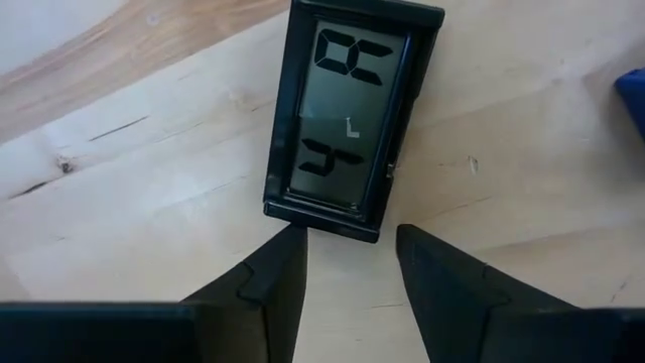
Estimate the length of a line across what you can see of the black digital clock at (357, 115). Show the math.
Actual size: about 3.1 cm
Edge pixels: (277, 99), (406, 125)
Apparent size = sqrt((406 - 277)^2 + (125 - 99)^2) = 132 px
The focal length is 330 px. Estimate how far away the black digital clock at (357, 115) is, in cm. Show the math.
Distance from the camera = focal length * actual size / apparent size = 330 * 3.1 / 132 = 7.8 cm
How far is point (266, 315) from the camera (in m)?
0.058
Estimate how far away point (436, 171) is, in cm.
9.1
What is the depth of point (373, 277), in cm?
10.6
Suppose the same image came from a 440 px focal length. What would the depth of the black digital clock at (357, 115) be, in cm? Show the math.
Distance from the camera = focal length * actual size / apparent size = 440 * 3.1 / 132 = 10.3 cm
